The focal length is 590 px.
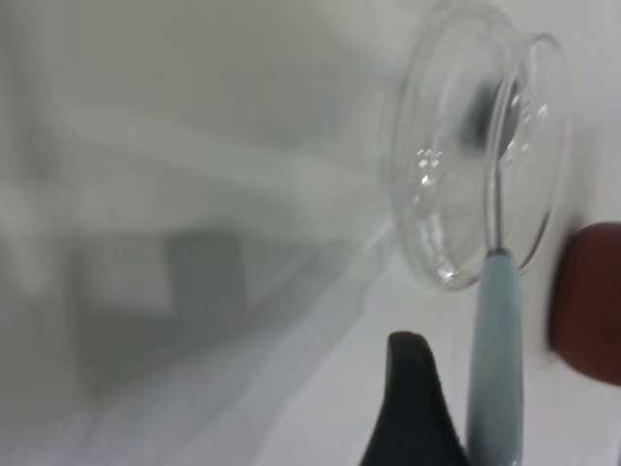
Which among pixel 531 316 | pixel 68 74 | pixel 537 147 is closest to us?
pixel 68 74

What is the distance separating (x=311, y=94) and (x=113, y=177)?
0.174 ft

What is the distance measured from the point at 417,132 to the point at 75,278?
112 mm

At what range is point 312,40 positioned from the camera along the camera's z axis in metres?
0.131

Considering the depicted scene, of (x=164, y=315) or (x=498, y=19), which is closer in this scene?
(x=164, y=315)

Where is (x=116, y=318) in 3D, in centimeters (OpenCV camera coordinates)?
(-3.5, 1.4, 10.4)

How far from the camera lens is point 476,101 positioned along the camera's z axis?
0.679 ft

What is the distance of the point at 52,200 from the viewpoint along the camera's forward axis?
9.1 cm

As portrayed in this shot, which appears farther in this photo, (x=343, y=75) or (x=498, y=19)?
(x=498, y=19)

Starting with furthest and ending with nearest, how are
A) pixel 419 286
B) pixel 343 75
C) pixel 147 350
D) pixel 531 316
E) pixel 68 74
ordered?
pixel 531 316 > pixel 419 286 > pixel 343 75 > pixel 147 350 > pixel 68 74

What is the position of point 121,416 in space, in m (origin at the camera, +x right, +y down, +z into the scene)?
(-0.035, 0.032, 0.108)

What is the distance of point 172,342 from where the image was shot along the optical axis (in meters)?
0.114

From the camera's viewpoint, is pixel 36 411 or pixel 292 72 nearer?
pixel 36 411

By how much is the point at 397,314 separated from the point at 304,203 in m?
0.063

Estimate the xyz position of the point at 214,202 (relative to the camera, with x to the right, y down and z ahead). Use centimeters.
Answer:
(-2.0, -0.7, 11.6)

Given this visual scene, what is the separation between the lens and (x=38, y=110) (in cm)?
8.7

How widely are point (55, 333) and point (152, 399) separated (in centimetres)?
2.6

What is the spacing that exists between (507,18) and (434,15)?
0.194 feet

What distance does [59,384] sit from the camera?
0.097m

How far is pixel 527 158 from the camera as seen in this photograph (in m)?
0.258

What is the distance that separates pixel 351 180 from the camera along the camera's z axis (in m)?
0.153

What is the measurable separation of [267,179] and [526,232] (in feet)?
0.597

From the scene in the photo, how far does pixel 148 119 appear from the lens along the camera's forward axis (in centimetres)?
10.1
